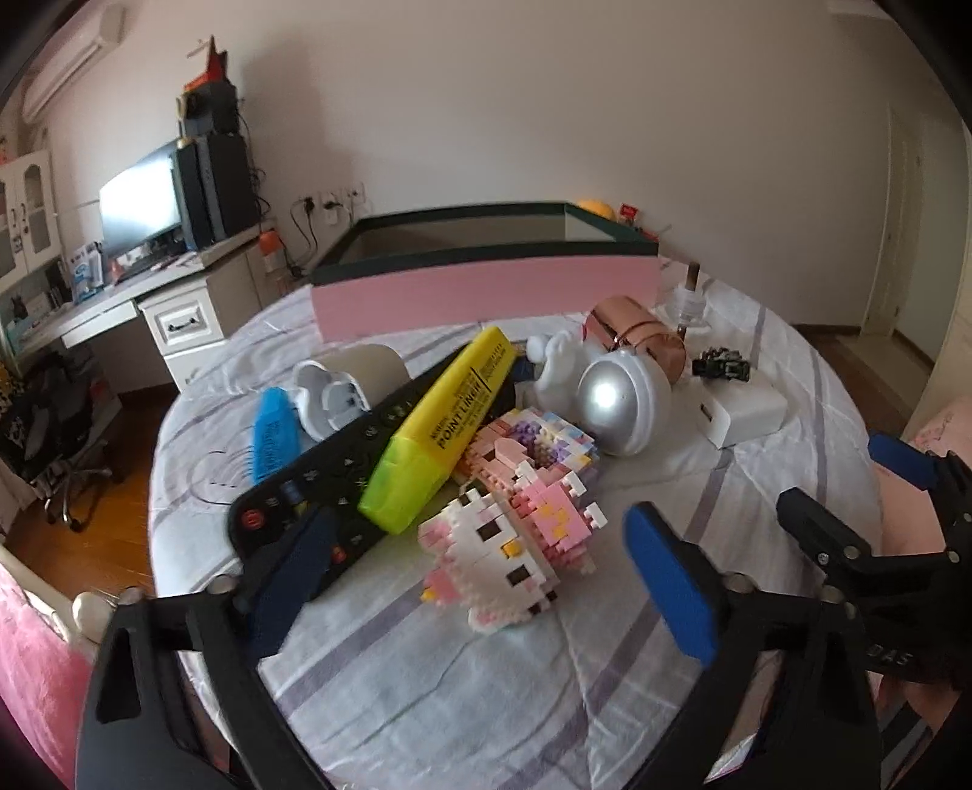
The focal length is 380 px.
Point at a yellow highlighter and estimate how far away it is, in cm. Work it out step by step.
Pixel: (443, 425)
Opposite edges: (412, 410), (467, 446)
Size in pixels = sqrt((467 - 412)^2 + (446 - 410)^2) = 66 px
Real size ≈ 2.6 cm
Depth = focal length * real size / size in pixels = 380 * 2.6 / 66 = 15.0 cm
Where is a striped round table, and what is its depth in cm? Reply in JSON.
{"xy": [461, 686], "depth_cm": 8.7}
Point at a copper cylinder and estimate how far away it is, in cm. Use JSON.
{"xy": [635, 335], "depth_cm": 18.7}
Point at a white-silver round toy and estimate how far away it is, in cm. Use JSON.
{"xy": [614, 407], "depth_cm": 14.4}
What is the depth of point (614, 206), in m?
1.279
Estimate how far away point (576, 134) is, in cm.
110.2
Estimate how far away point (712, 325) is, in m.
0.261
